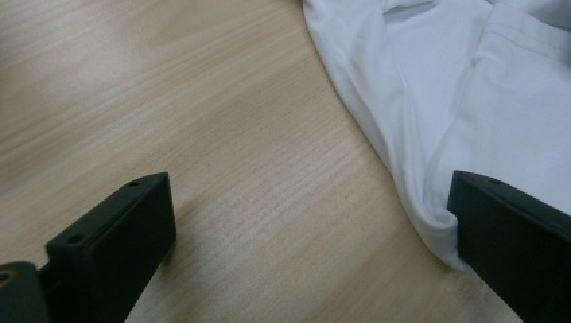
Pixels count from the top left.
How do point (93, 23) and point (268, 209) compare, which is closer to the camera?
point (268, 209)
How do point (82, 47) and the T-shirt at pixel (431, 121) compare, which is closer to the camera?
the T-shirt at pixel (431, 121)
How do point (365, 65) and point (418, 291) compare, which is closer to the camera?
point (418, 291)
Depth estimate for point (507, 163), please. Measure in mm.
100 mm
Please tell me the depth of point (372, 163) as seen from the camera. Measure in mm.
117 mm
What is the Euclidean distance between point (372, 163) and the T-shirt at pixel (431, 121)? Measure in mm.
27 mm
